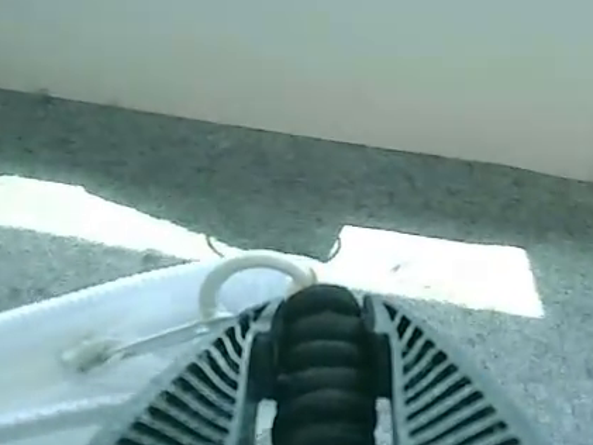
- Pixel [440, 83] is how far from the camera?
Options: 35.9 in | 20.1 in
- 20.1 in
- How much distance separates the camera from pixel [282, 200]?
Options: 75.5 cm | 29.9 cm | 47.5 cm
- 47.5 cm
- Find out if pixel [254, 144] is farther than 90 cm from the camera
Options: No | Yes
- No
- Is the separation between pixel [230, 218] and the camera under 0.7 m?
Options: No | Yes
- Yes
